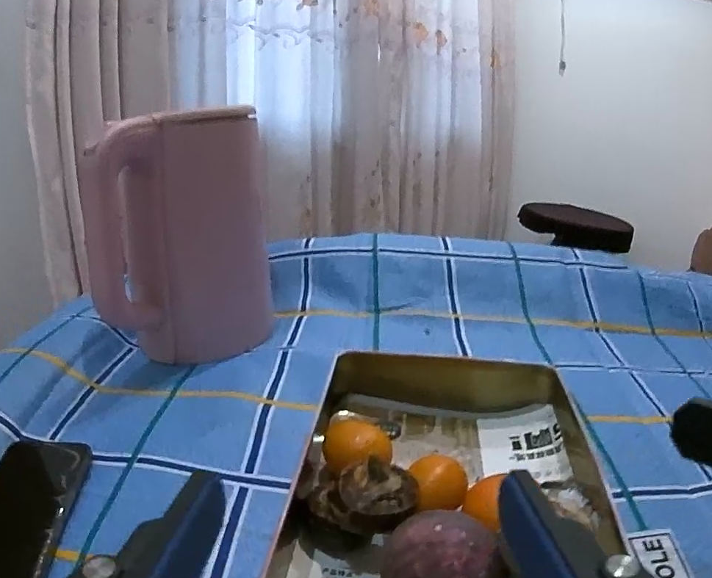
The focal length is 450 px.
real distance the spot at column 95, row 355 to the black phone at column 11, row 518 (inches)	7.3
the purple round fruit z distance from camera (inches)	5.6
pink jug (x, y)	column 181, row 240
